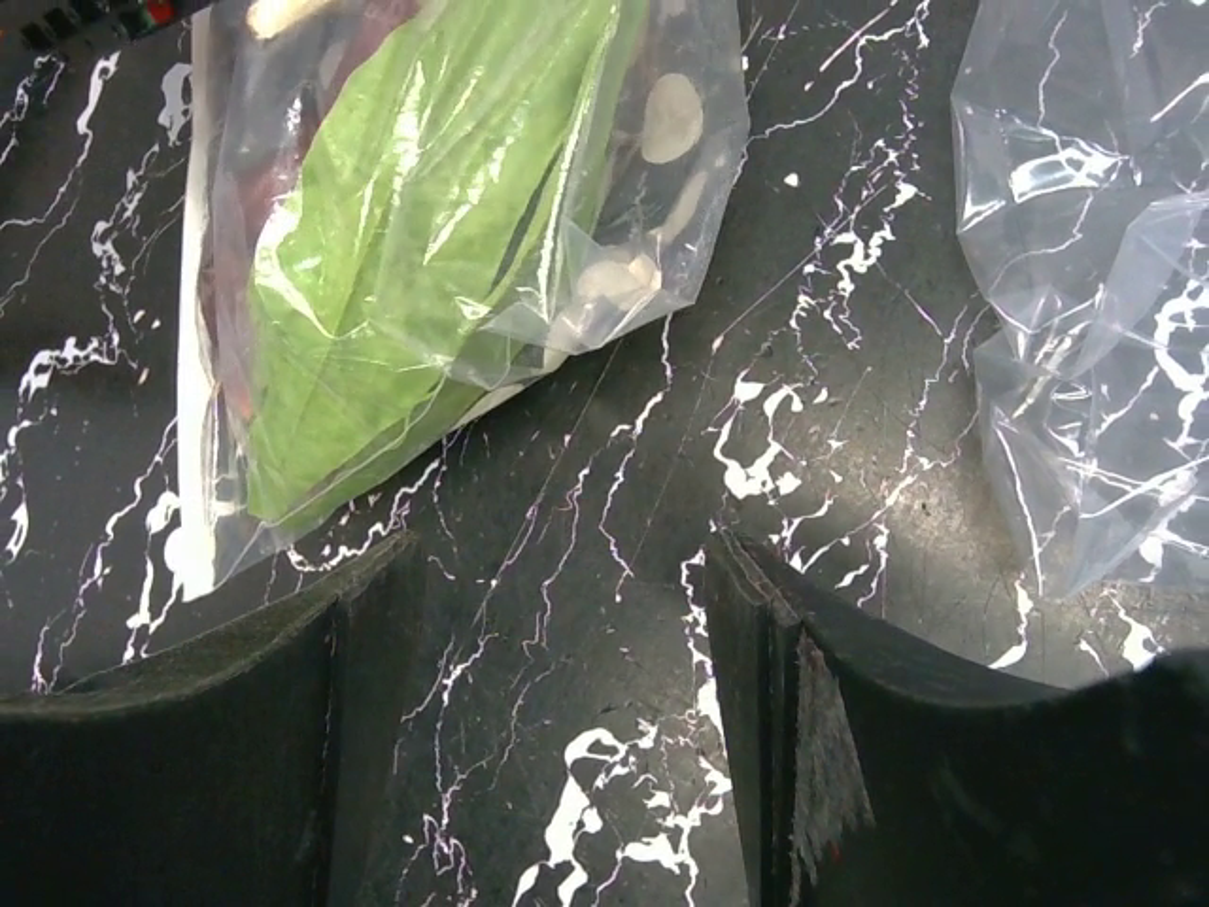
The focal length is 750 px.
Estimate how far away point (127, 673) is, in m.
0.081
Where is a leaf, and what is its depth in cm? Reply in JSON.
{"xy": [450, 146], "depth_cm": 19.4}
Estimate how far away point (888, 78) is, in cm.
24.6
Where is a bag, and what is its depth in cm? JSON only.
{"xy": [450, 193], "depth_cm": 19.5}
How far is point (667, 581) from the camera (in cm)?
25.3
